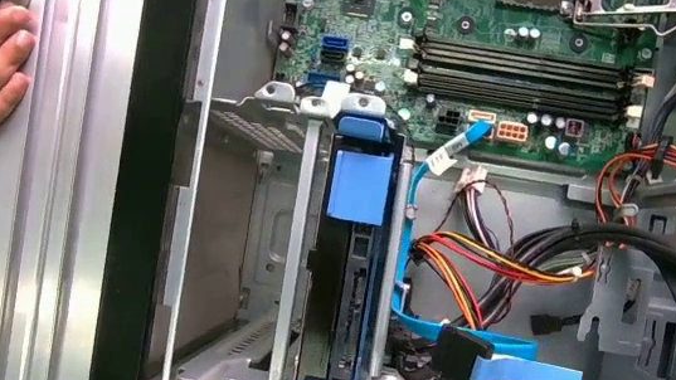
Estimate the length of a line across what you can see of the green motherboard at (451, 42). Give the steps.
Real size: about 24.0 cm
Edge pixels: (281, 37), (653, 50)
Apparent size = sqrt((653 - 281)^2 + (50 - 37)^2) = 372 px
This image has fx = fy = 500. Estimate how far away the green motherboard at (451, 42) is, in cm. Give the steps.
Distance = focal length * real size / apparent size = 500 * 24.0 / 372 = 32.3 cm
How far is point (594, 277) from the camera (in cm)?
28.2
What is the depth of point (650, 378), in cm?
26.8
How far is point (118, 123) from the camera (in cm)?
35.3
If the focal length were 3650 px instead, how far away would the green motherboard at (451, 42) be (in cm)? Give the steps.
Distance = focal length * real size / apparent size = 3650 * 24.0 / 372 = 235.5 cm
